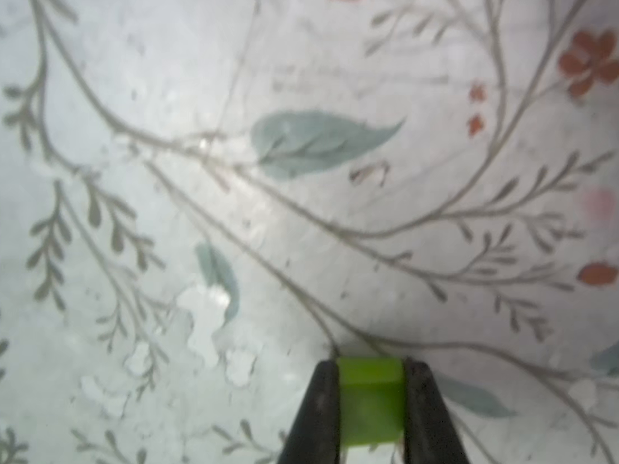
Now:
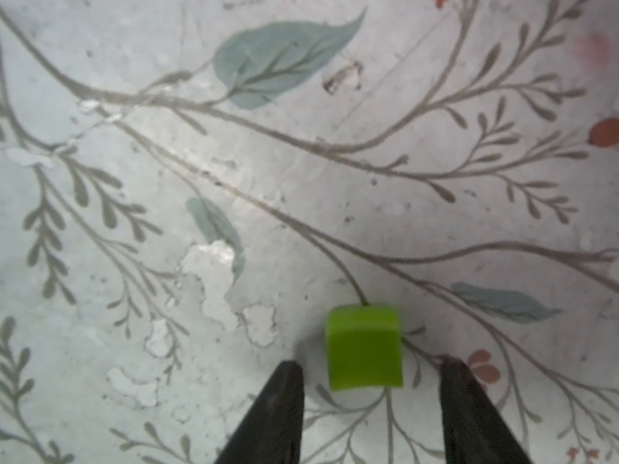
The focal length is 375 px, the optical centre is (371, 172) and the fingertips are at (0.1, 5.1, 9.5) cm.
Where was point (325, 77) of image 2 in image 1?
[352, 168]
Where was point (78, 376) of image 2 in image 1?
[51, 376]
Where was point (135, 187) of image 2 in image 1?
[149, 221]
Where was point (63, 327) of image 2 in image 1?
[47, 329]
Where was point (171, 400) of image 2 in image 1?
[137, 415]
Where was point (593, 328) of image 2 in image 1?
[544, 434]
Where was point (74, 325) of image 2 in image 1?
[58, 330]
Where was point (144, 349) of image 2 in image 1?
[122, 366]
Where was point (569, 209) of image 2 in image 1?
[547, 330]
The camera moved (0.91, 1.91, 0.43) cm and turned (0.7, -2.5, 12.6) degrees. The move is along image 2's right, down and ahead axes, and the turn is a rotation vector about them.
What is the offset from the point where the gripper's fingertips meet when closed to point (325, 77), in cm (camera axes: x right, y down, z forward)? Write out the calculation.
Match in image 1: (352, 168)
Lens distortion: small
Corrected for the turn = (352, 168) rotated by (-0.7, 2.5, -12.6) degrees = (368, 175)
Parallax in y = 175 - 77 = 98 px
Pixels from centre = 175 - 172 = 3 px
Depth = (focal length × move down - pixels from centre × move ahead) / parallax = (375 × 1.91 - 3 × 0.43) / 98 = (716.25 - 1.29) / 98 = 714.96 / 98 = 7.3 cm
Right of the camera = (x - centre x) × depth / focal length = (325 - 371) × 7.3 / 375 = -0.9 cm
Down from the camera = (y - centre y) × depth / focal length = (77 - 172) × 7.3 / 375 = -1.8 cm
From the fingertips = (right, down, depth) - fingertips = (-0.9, -1.8, 7.3) - (0.1, 5.1, 9.5) = (-1.0, -6.9, -2.2) cm
Between the fingers? no
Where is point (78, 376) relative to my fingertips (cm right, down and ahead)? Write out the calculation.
Match in image 1: (51, 376)
Lens distortion: small
Corrected for the turn = (51, 376) rotated by (-0.7, 2.5, -12.6) degrees = (126, 437)
Parallax in y = 437 - 376 = 61 px
Pixels from centre = 437 - 172 = 265 px
Depth = (focal length × move down - pixels from centre × move ahead) / parallax = (375 × 1.91 - 265 × 0.43) / 61 = (716.25 - 113.95) / 61 = 602.3 / 61 = 9.9 cm
Right of the camera ≈ -7.7 cm
Down from the camera ≈ 5.0 cm
From the fingertips = (right, down, depth) - fingertips = (-7.7, 5.0, 9.9) - (0.1, 5.1, 9.5) = (-7.8, -0.1, 0.4) cm
Between the fingers? no
